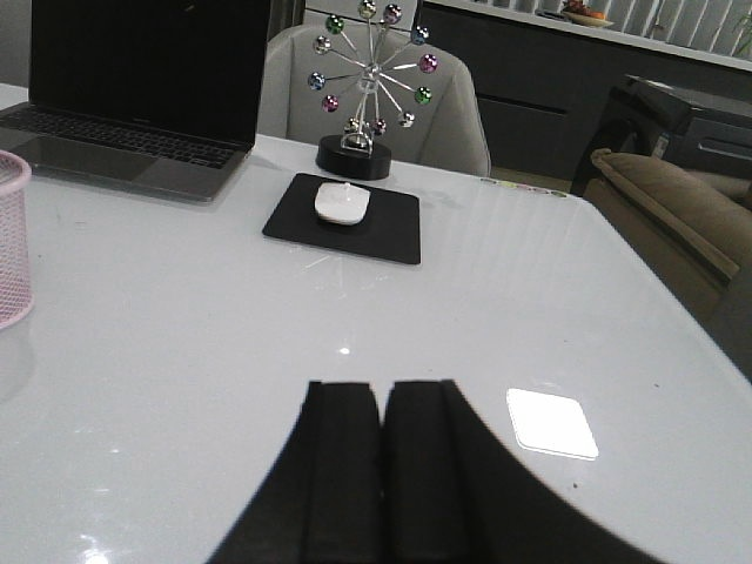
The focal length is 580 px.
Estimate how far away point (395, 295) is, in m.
0.52
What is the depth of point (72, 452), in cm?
30.7
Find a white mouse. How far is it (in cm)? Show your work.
Position in the image: (341, 205)
Opposite edges: (316, 196), (366, 209)
Size in pixels = √((366 - 316)² + (209 - 196)²) = 52 px
Physical size ≈ 5.7 cm
Depth = focal length × physical size / size in pixels = 580 × 5.7 / 52 = 63.6 cm
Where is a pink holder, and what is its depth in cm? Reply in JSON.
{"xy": [19, 294], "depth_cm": 39.0}
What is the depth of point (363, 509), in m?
0.08
